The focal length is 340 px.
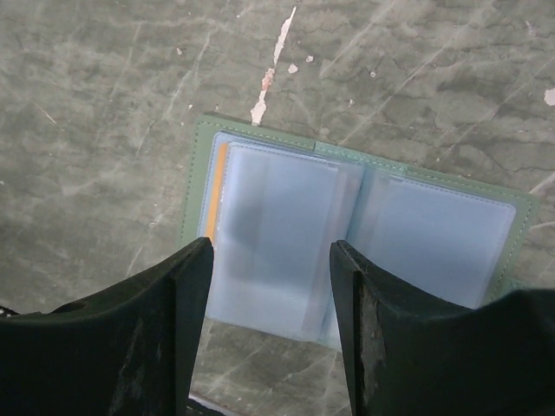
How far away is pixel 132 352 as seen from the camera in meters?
0.07

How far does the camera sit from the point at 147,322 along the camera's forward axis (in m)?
0.08

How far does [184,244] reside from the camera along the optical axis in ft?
0.60

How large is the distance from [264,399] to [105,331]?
17.0 cm

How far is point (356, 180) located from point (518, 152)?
0.07m

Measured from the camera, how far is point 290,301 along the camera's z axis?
0.583 ft

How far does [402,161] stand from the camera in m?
0.16

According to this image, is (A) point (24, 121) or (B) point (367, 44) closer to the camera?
(B) point (367, 44)

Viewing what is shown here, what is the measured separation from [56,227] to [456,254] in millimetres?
216

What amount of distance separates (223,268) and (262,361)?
0.205ft

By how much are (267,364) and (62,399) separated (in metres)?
0.16

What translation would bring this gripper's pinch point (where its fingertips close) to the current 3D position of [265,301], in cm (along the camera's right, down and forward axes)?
(-0.7, 3.4, 3.1)

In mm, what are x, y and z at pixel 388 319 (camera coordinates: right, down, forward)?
(21, 22, 67)

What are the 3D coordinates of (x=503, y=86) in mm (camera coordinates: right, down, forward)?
(94, -51, 144)

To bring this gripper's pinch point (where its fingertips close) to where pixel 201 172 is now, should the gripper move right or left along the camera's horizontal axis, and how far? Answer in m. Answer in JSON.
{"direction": "left", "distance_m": 0.039}

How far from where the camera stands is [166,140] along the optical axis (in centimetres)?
17.1

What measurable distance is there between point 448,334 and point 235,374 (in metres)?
0.18

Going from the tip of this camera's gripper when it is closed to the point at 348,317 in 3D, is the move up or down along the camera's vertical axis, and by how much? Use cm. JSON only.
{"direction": "down", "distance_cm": 1.9}

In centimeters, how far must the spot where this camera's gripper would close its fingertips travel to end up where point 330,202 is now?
3.5

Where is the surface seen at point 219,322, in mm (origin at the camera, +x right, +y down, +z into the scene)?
(-37, 67, 194)

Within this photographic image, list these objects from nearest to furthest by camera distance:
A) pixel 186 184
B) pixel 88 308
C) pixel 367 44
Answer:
pixel 88 308 → pixel 367 44 → pixel 186 184

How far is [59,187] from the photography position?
0.19 m

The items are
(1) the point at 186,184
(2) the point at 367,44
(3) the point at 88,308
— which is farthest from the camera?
(1) the point at 186,184

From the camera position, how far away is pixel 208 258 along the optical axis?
0.15m

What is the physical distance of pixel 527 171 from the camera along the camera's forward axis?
15.1 centimetres

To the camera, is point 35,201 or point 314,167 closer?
point 314,167

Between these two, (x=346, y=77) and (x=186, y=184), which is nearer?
(x=346, y=77)
